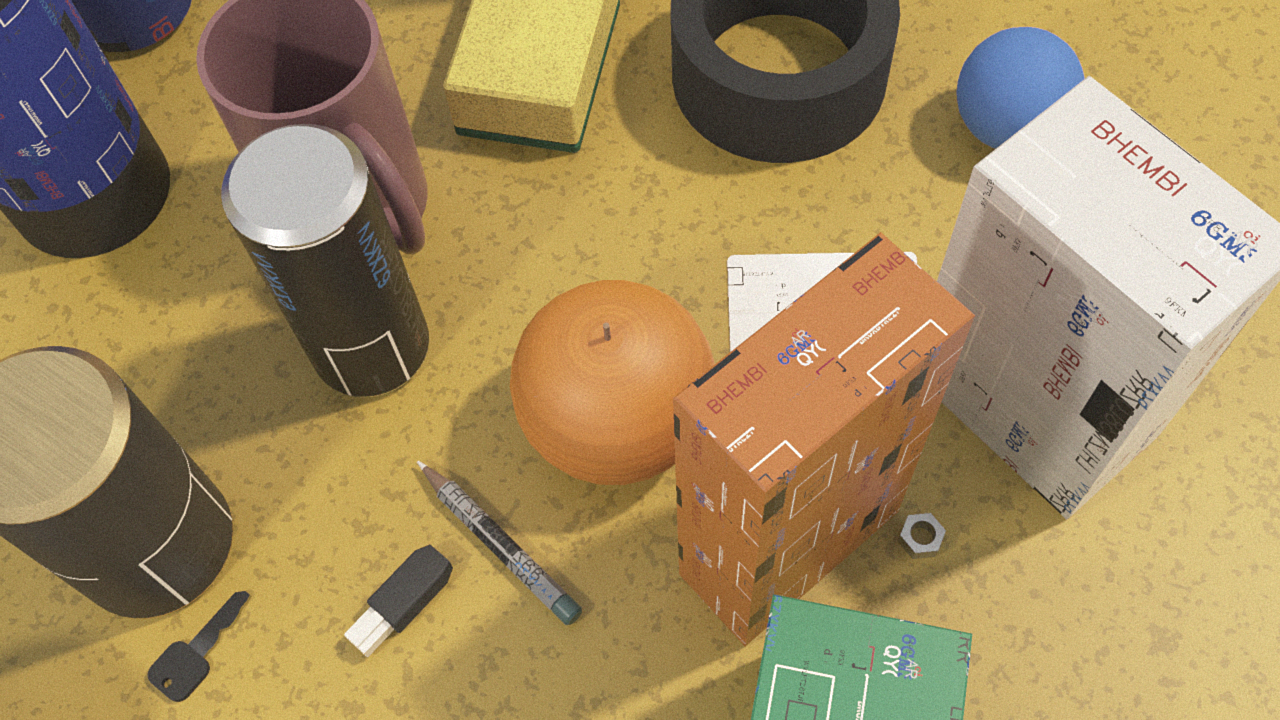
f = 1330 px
- estimated depth of the pencil at column 504, row 547 (cm): 54.5
- the can at column 104, row 487 z-depth (cm): 44.8
- distance camera to the box at column 1095, row 290 (cm): 43.3
